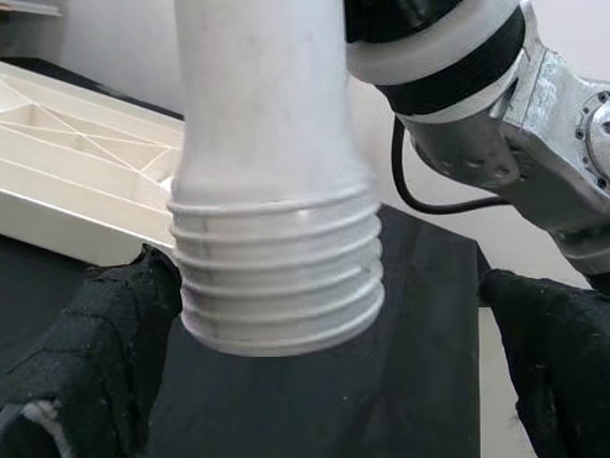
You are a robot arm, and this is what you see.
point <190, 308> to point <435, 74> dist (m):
0.104
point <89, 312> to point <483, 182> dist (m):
0.164
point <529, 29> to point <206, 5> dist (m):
0.125
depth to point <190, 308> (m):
0.102
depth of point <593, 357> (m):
0.072
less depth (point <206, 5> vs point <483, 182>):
point <206, 5>
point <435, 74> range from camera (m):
0.153
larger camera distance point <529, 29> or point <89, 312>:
point <529, 29>
